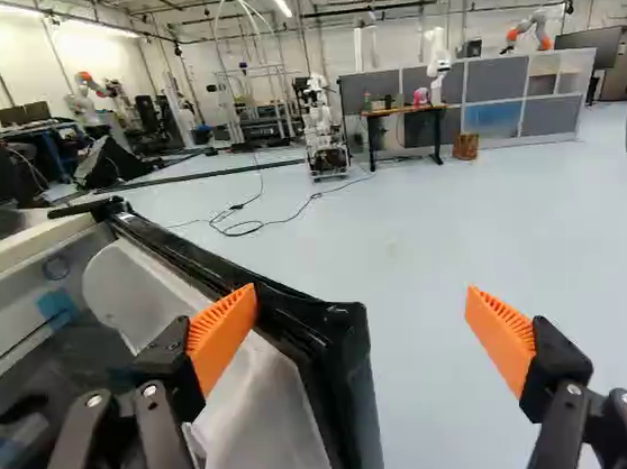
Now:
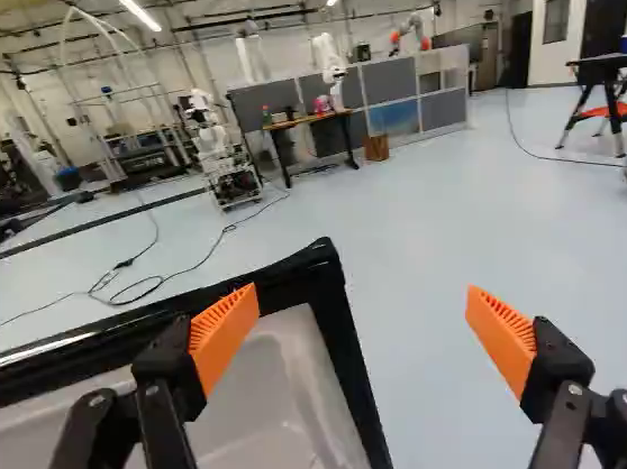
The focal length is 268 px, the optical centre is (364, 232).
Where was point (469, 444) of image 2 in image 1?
[485, 407]
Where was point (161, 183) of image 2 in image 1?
[269, 150]
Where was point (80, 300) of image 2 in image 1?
[204, 226]
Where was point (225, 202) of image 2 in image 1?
[316, 173]
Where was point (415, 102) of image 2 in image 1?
[519, 104]
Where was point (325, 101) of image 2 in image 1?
[423, 94]
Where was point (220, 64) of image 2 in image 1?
[336, 50]
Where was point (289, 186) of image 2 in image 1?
[373, 170]
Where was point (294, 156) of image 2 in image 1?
[384, 143]
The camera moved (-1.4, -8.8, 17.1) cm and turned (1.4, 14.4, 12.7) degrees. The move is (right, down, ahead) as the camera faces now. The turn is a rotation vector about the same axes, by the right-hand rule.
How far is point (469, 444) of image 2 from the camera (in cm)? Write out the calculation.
In image 1: (485, 407)
Lens distortion: small
Without the rotation = (485, 407) rotated by (-1.4, -14.4, -12.7) degrees = (445, 378)
Shift in y = 378 - 444 = -66 px
Pixels from centre = 378 - 232 = 146 px
Depth = (focal length * move down - pixels from centre * move ahead) / shift = (268 * (-8.8) - 146 * 17.1) / (-66) = (-2358.4 - 2496.6) / (-66) = -4855 / (-66) = 73.6 cm
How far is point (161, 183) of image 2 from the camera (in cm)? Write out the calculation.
In image 1: (269, 150)
Lens distortion: small
Without the rotation = (269, 150) rotated by (-1.4, -14.4, -12.7) degrees = (167, 180)
Shift in x = 167 - 161 = 6 px, too small to triangulate
Depth by eye ~ 526.3 cm
